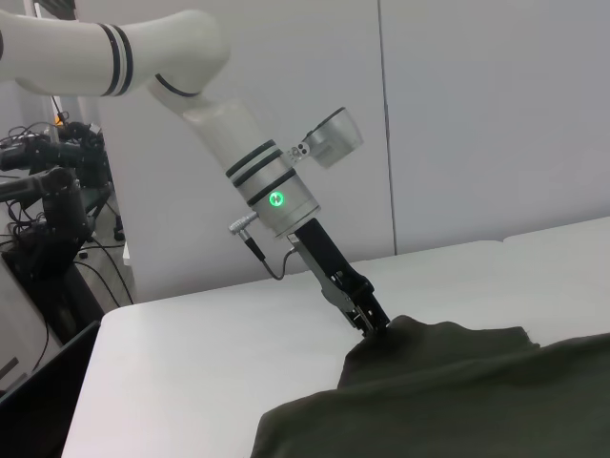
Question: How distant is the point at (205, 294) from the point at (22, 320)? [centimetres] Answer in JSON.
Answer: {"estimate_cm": 111.8}

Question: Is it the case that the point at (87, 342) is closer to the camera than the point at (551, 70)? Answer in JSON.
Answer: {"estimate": true}

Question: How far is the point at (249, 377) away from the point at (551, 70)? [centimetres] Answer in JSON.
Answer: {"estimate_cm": 64.0}

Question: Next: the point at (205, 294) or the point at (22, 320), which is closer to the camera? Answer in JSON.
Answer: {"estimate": "point at (205, 294)"}

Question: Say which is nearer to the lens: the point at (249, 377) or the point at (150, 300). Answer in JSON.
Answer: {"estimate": "point at (249, 377)"}

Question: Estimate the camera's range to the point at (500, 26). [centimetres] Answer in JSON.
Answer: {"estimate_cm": 83.4}

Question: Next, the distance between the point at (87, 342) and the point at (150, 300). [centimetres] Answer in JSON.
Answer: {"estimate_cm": 14.1}

